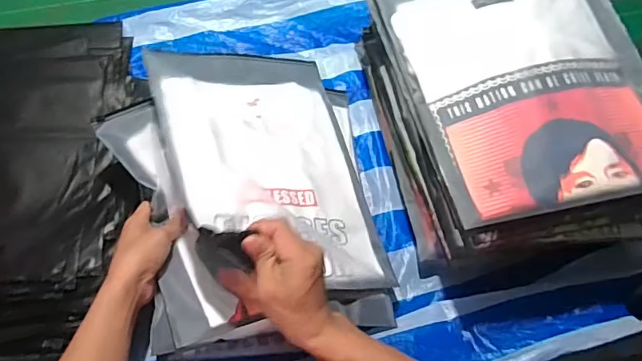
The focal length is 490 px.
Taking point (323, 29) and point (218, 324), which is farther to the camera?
point (323, 29)

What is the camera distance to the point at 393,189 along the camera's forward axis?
0.681m

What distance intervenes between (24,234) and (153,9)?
15.32 inches

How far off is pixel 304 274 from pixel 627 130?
36.0 cm

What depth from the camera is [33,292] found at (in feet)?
1.800

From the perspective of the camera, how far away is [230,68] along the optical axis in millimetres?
648

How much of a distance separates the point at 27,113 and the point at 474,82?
1.969 feet

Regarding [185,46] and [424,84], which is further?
[185,46]

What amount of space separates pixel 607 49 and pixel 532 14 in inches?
3.44

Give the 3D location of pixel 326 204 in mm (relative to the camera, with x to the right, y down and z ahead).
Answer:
(4, 28, 596)

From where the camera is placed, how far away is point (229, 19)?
0.763 m

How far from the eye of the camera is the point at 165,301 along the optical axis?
539 mm

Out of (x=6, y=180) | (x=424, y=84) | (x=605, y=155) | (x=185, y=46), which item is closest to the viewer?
(x=605, y=155)

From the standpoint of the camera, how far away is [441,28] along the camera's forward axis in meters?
0.582

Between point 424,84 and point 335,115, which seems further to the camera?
point 335,115

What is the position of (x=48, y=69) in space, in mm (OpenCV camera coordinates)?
(-409, -167, 698)

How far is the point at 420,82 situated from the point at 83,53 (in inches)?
19.82

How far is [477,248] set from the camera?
54.6 centimetres

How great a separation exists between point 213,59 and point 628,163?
48.2 cm

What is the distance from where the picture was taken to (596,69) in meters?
0.559

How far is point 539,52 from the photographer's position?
0.551 m

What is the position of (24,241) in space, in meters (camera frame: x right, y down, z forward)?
(-0.377, 0.077, 0.593)

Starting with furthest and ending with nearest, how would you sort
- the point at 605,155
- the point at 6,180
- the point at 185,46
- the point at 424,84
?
the point at 185,46 → the point at 6,180 → the point at 424,84 → the point at 605,155
